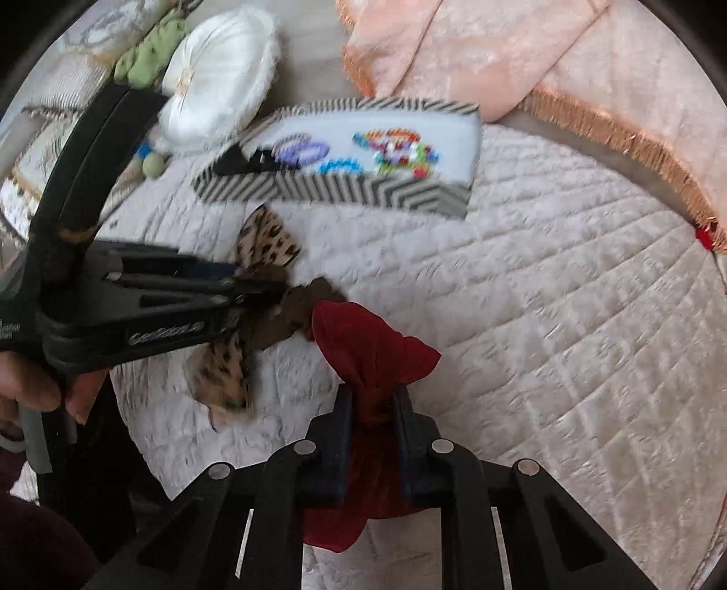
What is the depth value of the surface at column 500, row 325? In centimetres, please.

about 16.1 cm

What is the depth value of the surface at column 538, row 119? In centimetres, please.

about 26.3 cm

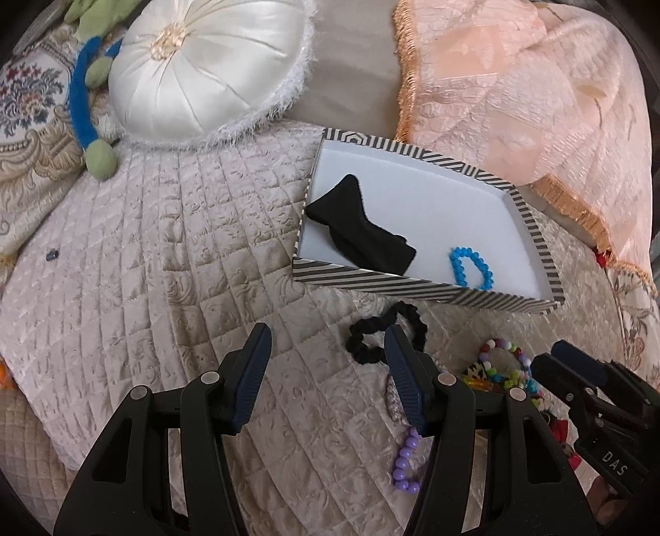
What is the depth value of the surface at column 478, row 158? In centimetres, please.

about 35.2 cm

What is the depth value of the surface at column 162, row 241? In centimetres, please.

about 22.0 cm

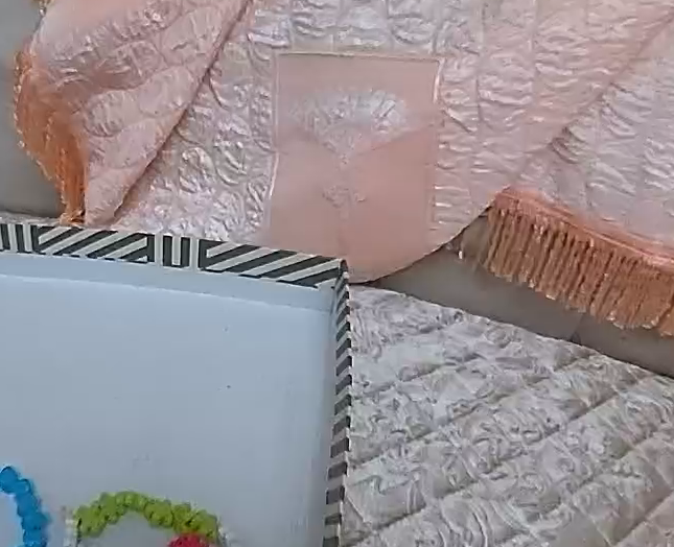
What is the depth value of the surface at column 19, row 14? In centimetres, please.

about 40.7 cm

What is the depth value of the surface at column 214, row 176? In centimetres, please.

about 40.1 cm

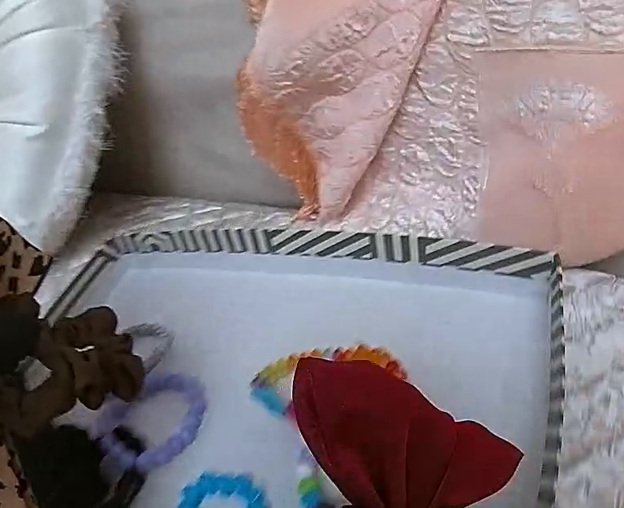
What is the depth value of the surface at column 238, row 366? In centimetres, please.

about 28.3 cm

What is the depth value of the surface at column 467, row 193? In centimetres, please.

about 31.0 cm

